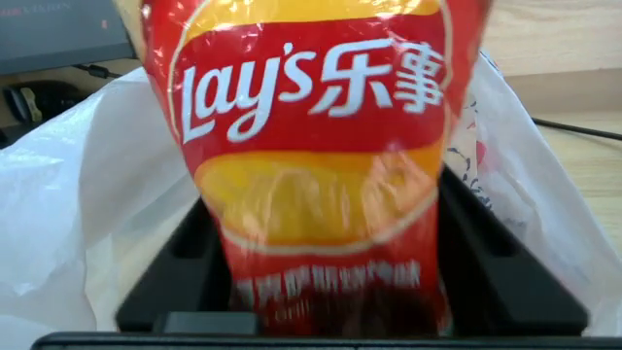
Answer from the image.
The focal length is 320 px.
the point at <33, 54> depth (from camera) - 13 inches.
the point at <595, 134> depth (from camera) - 11 inches.
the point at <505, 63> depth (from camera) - 16 inches.
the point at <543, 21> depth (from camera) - 15 inches.
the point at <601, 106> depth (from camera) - 12 inches.
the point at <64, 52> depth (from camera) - 14 inches.
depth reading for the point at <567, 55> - 15 inches.
